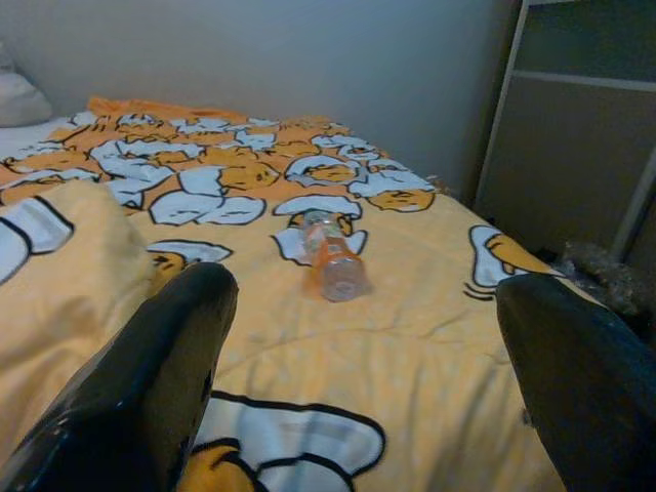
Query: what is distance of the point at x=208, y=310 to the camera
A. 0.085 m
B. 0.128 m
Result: A.
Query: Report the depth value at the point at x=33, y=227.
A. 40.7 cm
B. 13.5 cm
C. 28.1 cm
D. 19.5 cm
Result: A.
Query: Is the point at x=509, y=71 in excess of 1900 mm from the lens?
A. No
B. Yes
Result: A.
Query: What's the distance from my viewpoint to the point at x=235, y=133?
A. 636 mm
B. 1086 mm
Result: B.
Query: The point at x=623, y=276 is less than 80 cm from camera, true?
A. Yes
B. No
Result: B.
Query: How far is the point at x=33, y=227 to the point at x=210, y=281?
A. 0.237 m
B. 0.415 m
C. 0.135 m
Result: B.
